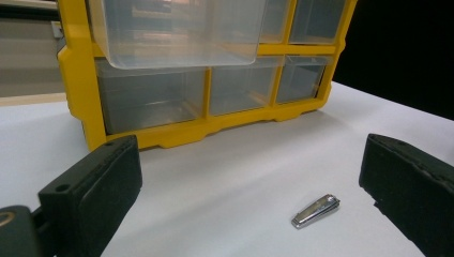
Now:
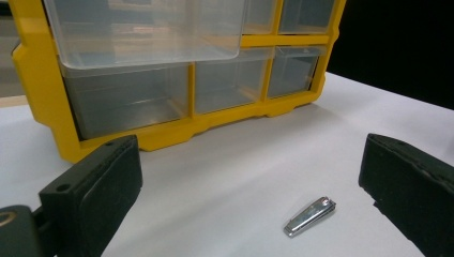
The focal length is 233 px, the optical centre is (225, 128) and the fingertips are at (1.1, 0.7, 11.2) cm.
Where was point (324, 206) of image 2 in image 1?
[328, 202]
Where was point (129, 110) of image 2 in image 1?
[148, 110]
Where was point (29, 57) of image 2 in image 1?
[72, 58]
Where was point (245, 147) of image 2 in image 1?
[255, 148]
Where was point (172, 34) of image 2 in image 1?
[191, 41]
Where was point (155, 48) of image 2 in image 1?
[177, 53]
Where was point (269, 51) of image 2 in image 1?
[279, 60]
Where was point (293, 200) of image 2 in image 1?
[300, 197]
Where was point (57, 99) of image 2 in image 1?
[91, 96]
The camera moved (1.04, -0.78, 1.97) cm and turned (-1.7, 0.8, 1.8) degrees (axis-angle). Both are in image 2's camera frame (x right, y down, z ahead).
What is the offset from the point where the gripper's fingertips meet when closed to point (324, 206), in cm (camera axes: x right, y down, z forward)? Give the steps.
Match in image 1: (328, 202)
Lens distortion: small
Corrected for the turn = (328, 202) rotated by (1.7, -0.8, -1.8) degrees = (325, 191)
Disparity in y = 191 − 206 = -15 px
Pixels from centre = 191 − 128 = 63 px
Depth = (focal length × move down − pixels from centre × move ahead) ÷ disparity = (233 × (-0.78) − 63 × 1.97) ÷ (-15) = (-181.74 − 124.11) ÷ (-15) = -305.85 ÷ (-15) = 20.4 cm
Right of the camera = (x − centre x) × depth ÷ focal length = (324 − 225) × 20.4 ÷ 233 = 8.7 cm
Down from the camera = (y − centre y) × depth ÷ focal length = (206 − 128) × 20.4 ÷ 233 = 6.8 cm
Offset = (right, down, depth) − fingertips = (8.7, 6.8, 20.4) − (1.1, 0.7, 11.2) = (7.6, 6.1, 9.2) cm
Would the fingertips close on that exact spot? no
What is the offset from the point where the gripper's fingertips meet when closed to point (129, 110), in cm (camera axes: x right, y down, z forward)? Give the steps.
Match in image 1: (148, 110)
Lens distortion: small, but the parallax is too slight for a reliable depth
Depth ≈ 24.0 cm
Right of the camera ≈ -10.1 cm
Down from the camera ≈ -1.8 cm
Offset = (right, down, depth) − fingertips = (-10.1, -1.8, 24.0) − (1.1, 0.7, 11.2) = (-11.2, -2.5, 12.8) cm
Would the fingertips close on that exact spot? no
